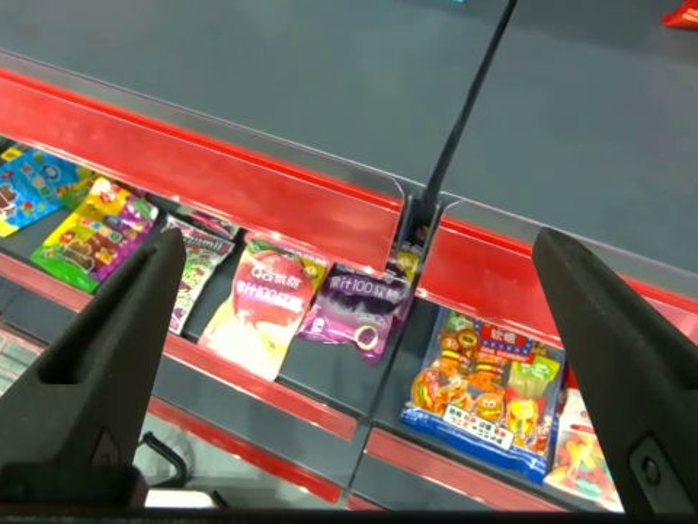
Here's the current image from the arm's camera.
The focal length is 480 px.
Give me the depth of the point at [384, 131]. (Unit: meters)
0.220m.

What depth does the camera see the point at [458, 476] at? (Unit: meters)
0.551m.

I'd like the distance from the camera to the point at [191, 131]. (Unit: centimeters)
22.4cm.

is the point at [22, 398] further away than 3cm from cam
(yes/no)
Yes.

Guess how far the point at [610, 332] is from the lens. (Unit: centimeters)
9.3cm.

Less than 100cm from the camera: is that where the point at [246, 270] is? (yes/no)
Yes.

